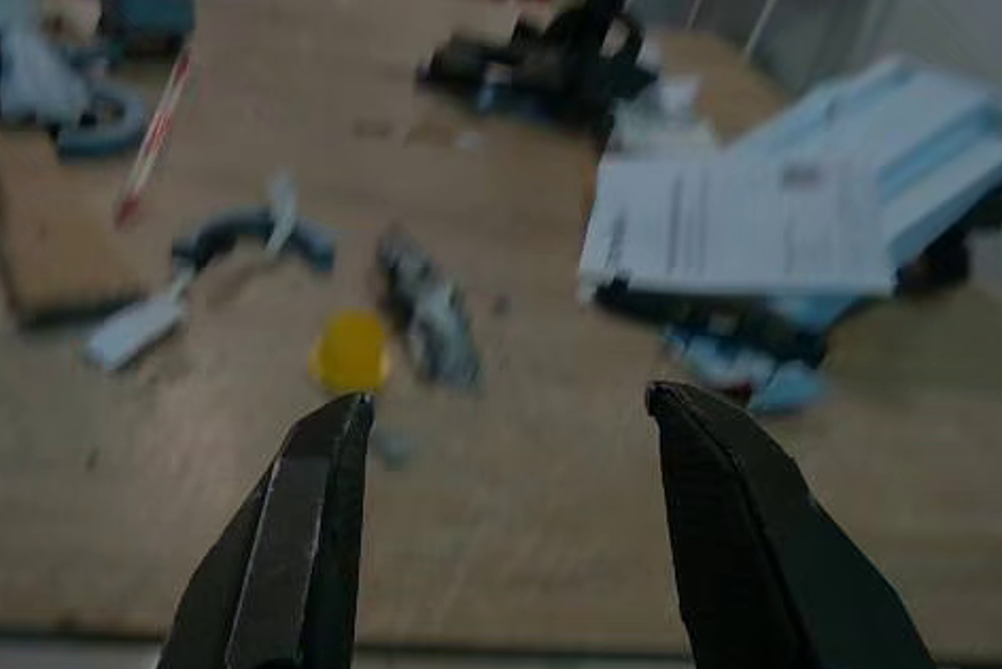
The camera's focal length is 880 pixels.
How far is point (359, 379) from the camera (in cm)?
31.8
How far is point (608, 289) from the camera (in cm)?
40.6
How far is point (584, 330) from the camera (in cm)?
38.5
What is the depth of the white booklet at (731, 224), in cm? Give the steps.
Actual size: about 13.8 cm
Opposite edges: (589, 224), (879, 224)
Size in the image = 879 - 589 = 290 px
Depth = focal length * actual size / size in the image = 880 * 13.8 / 290 = 41.9 cm
